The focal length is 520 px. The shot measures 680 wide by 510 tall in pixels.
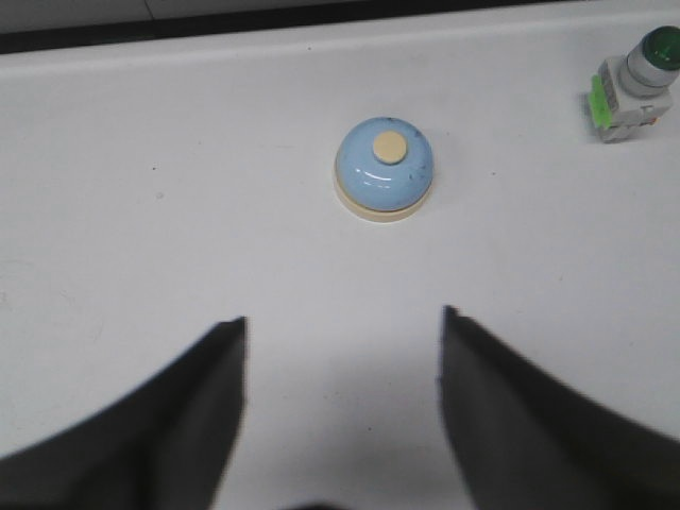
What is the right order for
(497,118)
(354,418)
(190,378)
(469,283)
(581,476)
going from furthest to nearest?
(497,118) → (469,283) → (354,418) → (190,378) → (581,476)

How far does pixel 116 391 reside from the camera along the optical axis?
297 mm

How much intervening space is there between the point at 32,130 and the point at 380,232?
239mm

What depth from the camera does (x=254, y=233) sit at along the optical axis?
1.066ft

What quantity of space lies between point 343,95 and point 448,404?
0.914 ft

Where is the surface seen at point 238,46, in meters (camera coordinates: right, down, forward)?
(-0.072, -0.130, 0.367)

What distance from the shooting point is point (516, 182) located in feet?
1.099

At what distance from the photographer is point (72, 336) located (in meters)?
0.306

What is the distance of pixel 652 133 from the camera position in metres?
0.339

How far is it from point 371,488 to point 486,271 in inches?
5.47

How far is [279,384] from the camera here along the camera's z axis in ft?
0.976

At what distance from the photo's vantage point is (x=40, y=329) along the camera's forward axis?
12.09 inches

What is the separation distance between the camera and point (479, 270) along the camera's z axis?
12.52 inches

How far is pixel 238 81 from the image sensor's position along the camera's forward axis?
0.358 metres

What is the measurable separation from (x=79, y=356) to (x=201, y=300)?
75 millimetres

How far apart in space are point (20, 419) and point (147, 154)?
0.170 m

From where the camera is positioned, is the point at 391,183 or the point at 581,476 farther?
the point at 391,183

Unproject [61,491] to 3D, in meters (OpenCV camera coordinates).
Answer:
(-0.032, 0.030, 0.061)

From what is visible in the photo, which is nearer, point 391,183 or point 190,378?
point 190,378

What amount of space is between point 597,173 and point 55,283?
342mm

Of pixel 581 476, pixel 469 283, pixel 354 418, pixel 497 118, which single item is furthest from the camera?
pixel 497 118

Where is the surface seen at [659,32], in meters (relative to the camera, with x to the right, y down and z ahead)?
(0.165, -0.103, 0.272)

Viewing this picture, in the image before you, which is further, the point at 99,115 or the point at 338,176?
the point at 99,115
